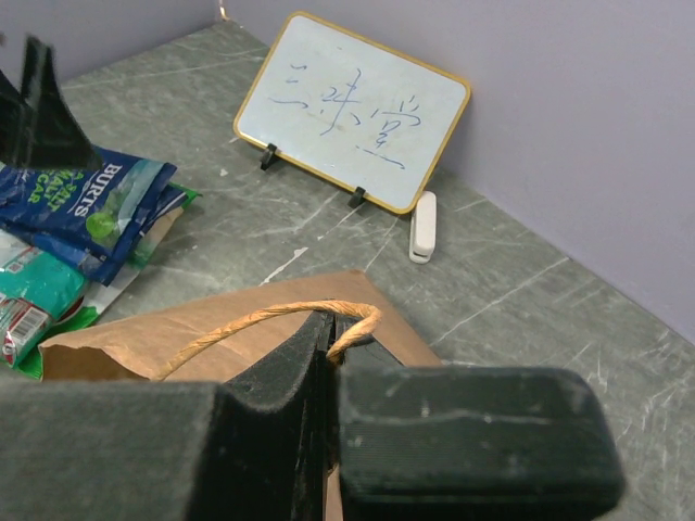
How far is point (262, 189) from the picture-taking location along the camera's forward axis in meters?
0.622

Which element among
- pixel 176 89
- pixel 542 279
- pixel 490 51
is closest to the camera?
pixel 490 51

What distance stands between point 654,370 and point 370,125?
1.644 feet

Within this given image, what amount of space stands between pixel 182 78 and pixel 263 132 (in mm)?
228

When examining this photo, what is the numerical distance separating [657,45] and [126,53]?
81.6cm

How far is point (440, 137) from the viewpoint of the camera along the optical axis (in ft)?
1.966

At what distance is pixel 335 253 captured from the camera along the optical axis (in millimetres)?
579

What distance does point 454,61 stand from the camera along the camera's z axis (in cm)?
59.0

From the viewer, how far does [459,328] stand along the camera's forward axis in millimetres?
543

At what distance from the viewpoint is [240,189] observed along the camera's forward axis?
618 millimetres

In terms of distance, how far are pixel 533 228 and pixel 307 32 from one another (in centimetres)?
45.1

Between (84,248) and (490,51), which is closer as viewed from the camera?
(84,248)

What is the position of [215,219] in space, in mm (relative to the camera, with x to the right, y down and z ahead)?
(-191, -51, 583)

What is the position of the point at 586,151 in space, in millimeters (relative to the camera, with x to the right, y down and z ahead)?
(293, -134, 536)

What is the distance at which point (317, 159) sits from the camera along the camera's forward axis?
61.9 centimetres

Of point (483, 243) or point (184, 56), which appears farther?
point (184, 56)

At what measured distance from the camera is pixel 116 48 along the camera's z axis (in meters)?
0.752

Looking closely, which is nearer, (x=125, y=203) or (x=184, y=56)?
(x=125, y=203)

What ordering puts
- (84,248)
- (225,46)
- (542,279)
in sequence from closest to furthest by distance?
(84,248) → (542,279) → (225,46)

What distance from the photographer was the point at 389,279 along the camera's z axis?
0.568 meters

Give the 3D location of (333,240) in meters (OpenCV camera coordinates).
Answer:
(-0.030, -0.023, 0.591)

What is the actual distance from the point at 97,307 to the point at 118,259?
0.206ft

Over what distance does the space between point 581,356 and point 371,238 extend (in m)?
0.314
